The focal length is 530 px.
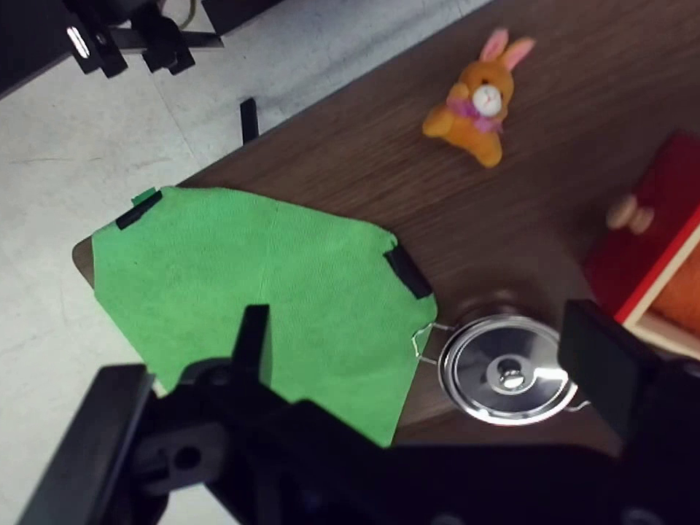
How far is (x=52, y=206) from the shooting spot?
121.2 cm

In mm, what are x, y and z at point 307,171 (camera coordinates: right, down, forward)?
(-33, -70, 413)

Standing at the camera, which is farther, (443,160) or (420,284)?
(420,284)

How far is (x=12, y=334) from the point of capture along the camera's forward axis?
1379 millimetres

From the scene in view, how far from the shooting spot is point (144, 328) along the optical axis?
0.491 meters

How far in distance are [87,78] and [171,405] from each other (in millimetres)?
1187

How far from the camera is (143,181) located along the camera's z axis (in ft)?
3.791

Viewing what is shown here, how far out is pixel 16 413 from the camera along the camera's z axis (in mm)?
1495

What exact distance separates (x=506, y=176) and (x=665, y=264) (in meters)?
0.128

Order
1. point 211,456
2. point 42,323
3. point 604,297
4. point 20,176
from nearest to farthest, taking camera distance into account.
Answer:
1. point 211,456
2. point 604,297
3. point 20,176
4. point 42,323

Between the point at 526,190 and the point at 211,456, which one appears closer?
the point at 211,456

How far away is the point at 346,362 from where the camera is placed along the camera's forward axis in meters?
0.473

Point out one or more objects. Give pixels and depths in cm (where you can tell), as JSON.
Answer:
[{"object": "knob", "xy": [511, 374], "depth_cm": 42.4}, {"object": "plush rabbit", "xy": [480, 109], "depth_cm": 33.7}, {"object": "wire handle", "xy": [414, 342]}]

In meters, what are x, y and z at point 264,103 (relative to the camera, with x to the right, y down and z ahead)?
(-0.172, -0.317, 1.064)

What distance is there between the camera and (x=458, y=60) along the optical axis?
1.199ft

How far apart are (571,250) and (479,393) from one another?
0.136 meters

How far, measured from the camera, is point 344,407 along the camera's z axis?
49.2 cm

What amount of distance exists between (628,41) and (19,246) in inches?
53.07
